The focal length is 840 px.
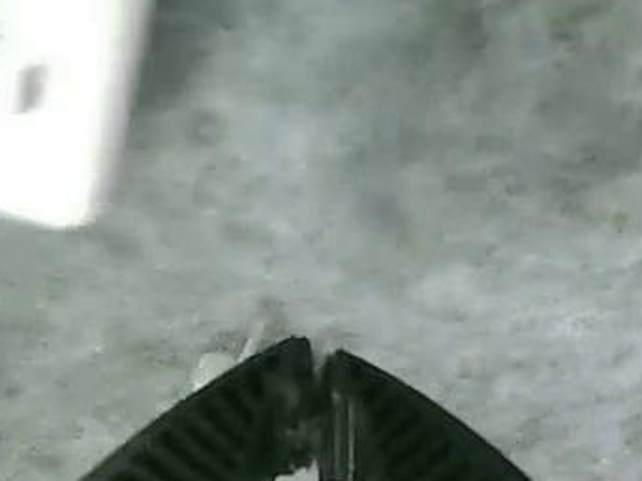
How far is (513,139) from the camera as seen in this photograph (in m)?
0.119

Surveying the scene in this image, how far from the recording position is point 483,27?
0.106m

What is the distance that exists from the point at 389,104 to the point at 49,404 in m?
0.097

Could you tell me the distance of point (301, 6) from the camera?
0.106m

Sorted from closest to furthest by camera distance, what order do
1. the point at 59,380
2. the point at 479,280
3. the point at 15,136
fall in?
the point at 15,136 → the point at 479,280 → the point at 59,380

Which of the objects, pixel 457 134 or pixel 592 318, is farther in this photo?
pixel 592 318

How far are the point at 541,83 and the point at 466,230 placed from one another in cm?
2.9

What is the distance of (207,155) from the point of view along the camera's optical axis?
0.407ft

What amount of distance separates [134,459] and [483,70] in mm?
66

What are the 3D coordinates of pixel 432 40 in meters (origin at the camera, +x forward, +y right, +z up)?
(0.108, 0.014, 0.026)

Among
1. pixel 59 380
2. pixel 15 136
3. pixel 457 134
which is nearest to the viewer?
pixel 15 136

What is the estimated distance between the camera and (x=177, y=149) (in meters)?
0.123

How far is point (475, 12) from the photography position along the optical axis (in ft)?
0.343

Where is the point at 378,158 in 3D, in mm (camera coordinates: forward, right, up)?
(122, 8, 12)

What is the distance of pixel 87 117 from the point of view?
0.097m

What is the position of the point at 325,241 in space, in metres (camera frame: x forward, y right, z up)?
(0.135, 0.001, 0.000)

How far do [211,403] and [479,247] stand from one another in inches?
1.93

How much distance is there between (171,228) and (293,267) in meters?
0.021

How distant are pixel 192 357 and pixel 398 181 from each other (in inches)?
2.24

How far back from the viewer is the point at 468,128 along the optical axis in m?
0.118

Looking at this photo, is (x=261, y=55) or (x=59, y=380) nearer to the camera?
(x=261, y=55)

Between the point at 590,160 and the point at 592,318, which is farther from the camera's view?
the point at 592,318

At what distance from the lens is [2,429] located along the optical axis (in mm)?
178
